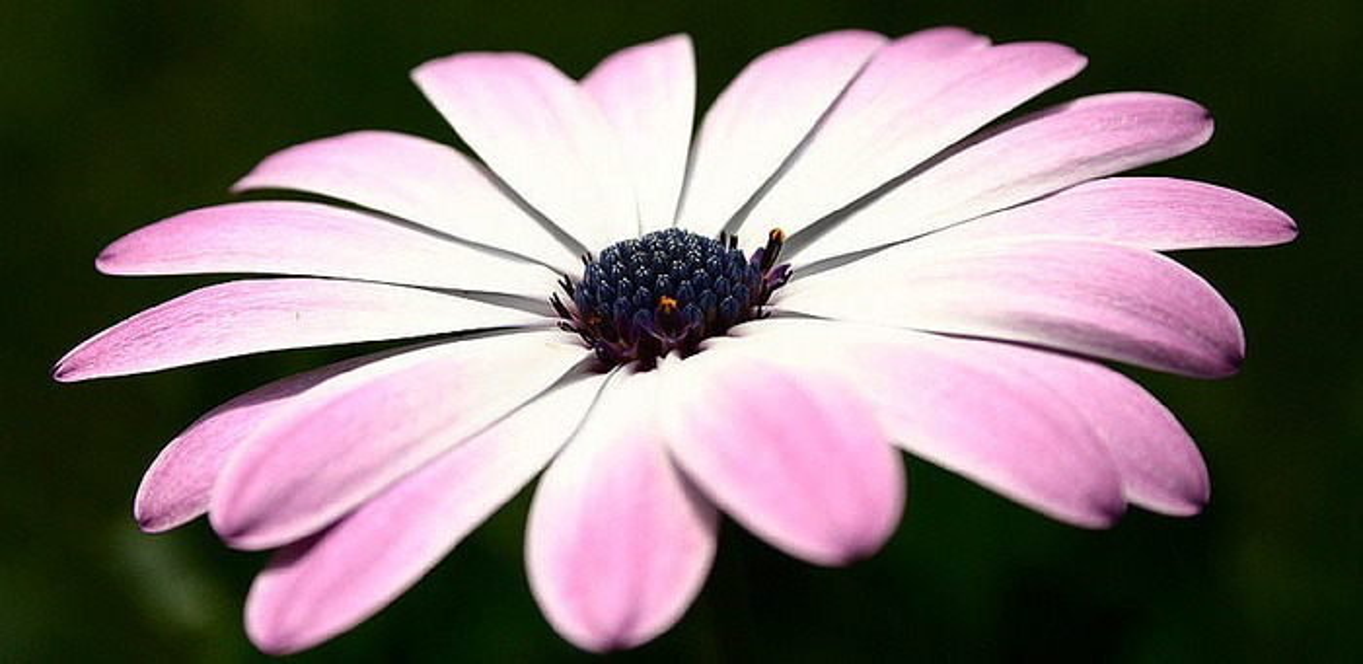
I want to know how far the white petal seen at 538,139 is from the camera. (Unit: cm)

Its depth is about 15.4 centimeters.

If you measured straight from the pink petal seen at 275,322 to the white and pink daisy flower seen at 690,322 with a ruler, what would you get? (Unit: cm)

About 2.2 centimeters apart.

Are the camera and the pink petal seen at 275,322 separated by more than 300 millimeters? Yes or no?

No

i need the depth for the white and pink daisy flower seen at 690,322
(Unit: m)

About 0.139 meters.

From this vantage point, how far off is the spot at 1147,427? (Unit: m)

That's 0.117 meters.

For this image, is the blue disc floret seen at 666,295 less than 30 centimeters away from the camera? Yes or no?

Yes

